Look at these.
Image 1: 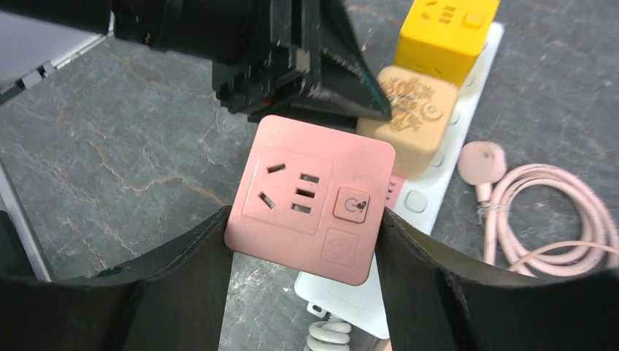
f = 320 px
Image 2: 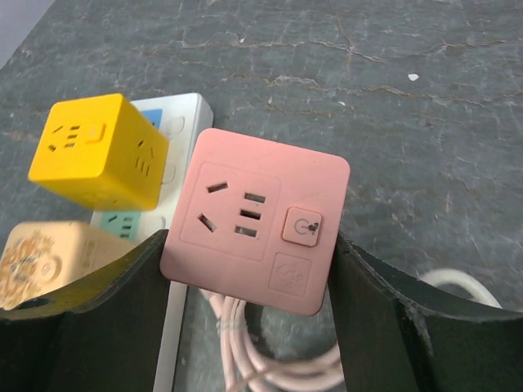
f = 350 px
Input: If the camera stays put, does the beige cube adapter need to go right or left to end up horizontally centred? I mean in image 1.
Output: left
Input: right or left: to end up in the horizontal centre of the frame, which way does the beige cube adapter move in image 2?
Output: right
